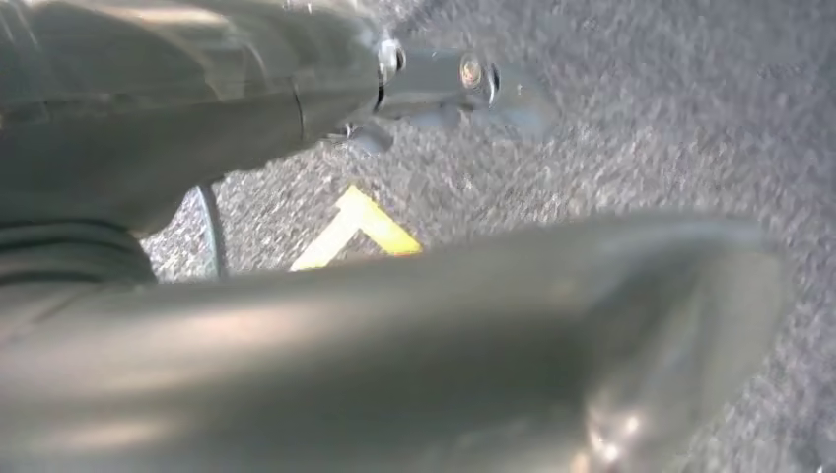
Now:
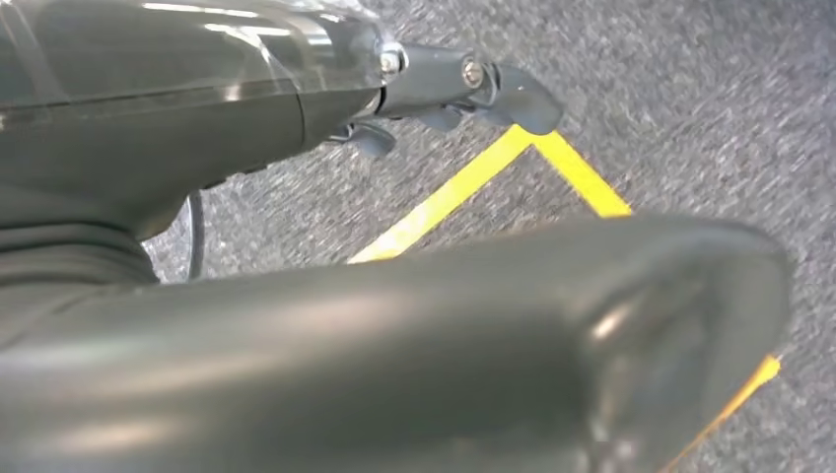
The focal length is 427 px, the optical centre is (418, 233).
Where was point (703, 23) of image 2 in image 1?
out of view
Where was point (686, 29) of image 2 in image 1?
out of view
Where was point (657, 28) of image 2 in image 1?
out of view
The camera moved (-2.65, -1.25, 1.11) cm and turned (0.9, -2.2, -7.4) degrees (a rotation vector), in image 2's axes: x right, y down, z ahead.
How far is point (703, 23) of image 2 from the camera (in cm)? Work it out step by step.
Match in image 1: out of view, so can't triangulate
Estimated depth ≈ 80.5 cm
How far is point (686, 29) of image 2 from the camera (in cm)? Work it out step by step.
Match in image 1: out of view, so can't triangulate
Estimated depth ≈ 80.5 cm
